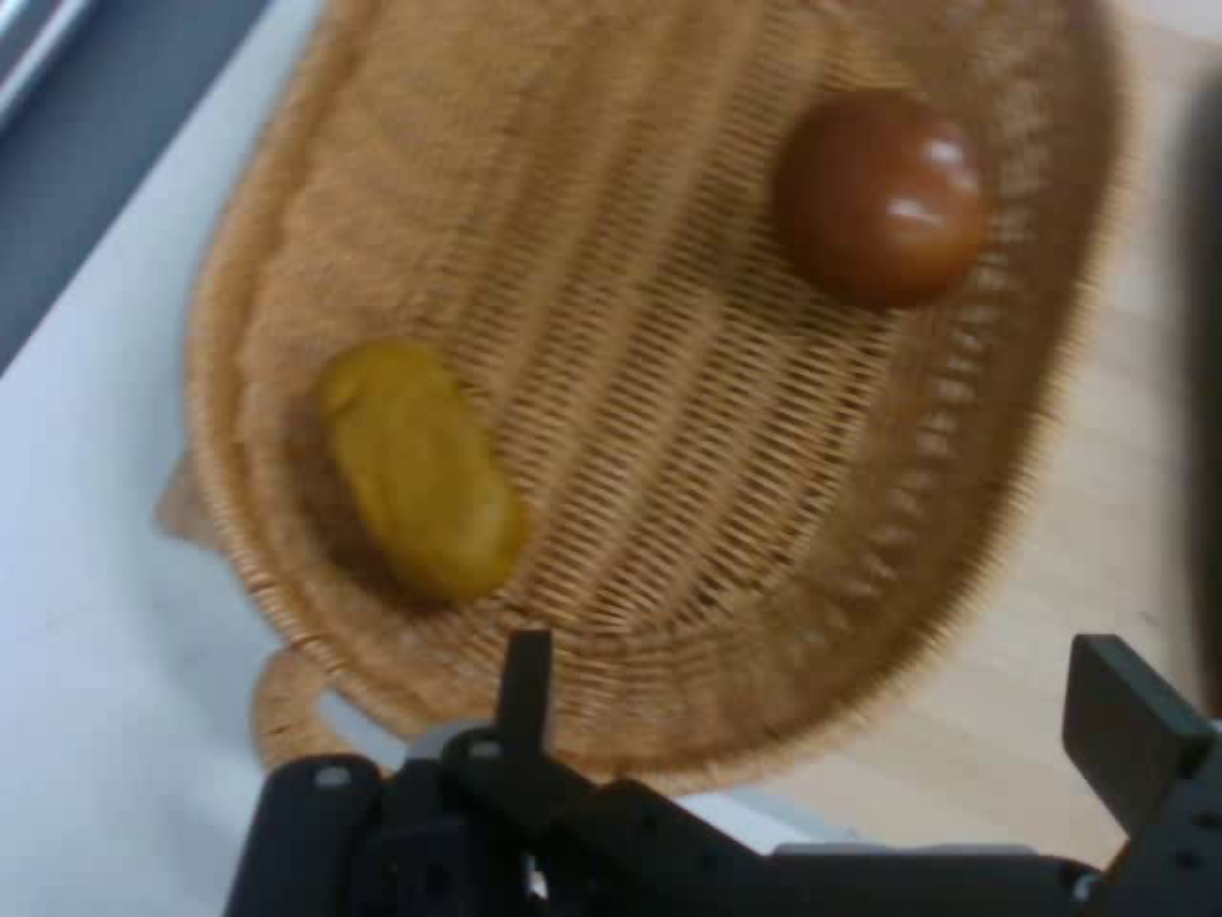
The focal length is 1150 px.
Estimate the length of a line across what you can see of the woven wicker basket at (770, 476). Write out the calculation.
Real size ≈ 26.3 cm
Edges: (189, 394), (1049, 394)
Size in the image = 1049 - 189 = 860 px
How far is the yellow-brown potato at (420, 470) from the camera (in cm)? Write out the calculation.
Real size ≈ 9.0 cm
Edges: (355, 349), (486, 593)
Size in the image = √((486 - 355)² + (593 - 349)²) = 277 px
Depth = focal length × real size / size in the image = 1150 × 9.0 / 277 = 37.4 cm
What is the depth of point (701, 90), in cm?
44.7
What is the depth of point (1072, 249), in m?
0.374
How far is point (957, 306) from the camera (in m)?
0.412
